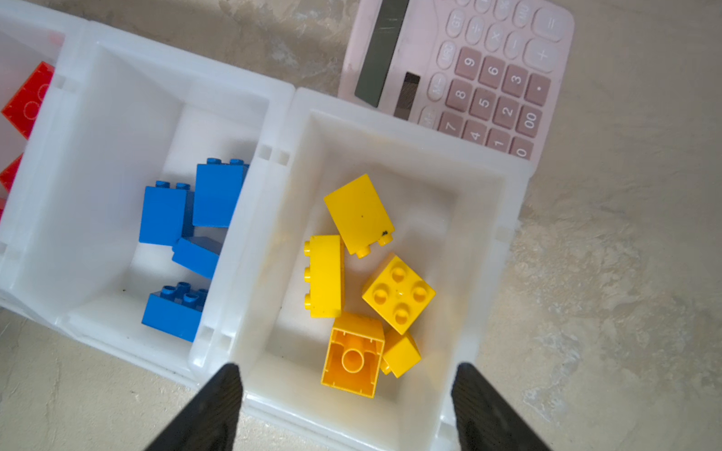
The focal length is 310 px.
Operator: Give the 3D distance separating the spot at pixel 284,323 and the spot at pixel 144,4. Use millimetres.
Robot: Looks like 267 mm.
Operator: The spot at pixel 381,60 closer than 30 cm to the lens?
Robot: yes
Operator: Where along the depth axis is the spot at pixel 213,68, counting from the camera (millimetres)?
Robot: Estimated at 151 mm.
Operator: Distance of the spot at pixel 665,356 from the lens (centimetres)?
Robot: That's 22.1 cm.
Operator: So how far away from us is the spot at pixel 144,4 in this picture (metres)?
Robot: Its depth is about 0.237 m.
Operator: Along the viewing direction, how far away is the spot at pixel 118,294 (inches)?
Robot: It's roughly 8.8 in from the lens.
